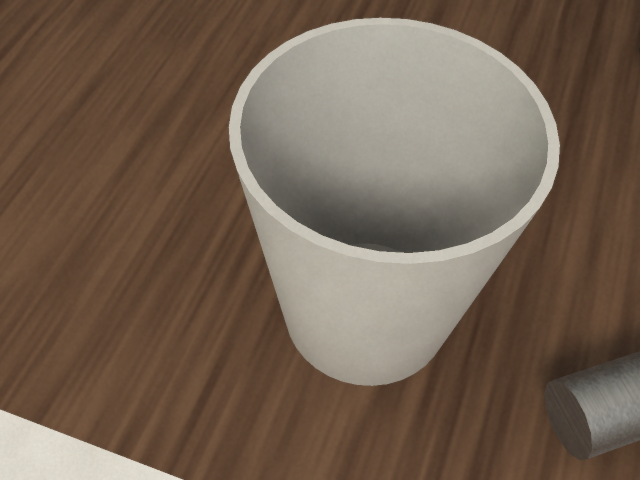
Of the spot at (506, 192) and the cup at (387, 181), which is a longer way from the camera? Answer in JSON. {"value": "cup at (387, 181)"}
Of the spot at (342, 435) and the spot at (347, 14), which is a longer way from the camera? Answer in JSON. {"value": "spot at (347, 14)"}
What is the Euclidean distance between the spot at (219, 416) and the cup at (387, 181) in inches? Answer in JSON. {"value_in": 4.0}
Tell me how far into the scene the spot at (362, 137) sits, measured from the camera. I need it in inches. Answer in JSON. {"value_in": 9.9}
How much is the distance from the spot at (405, 101) to the spot at (292, 209) in inches? Answer in JSON. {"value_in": 2.1}
distance camera the spot at (292, 209)
I need it in inches. Answer in JSON. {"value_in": 10.1}
Find the depth of the spot at (405, 101). I need it in inches. Answer in JSON. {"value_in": 9.5}
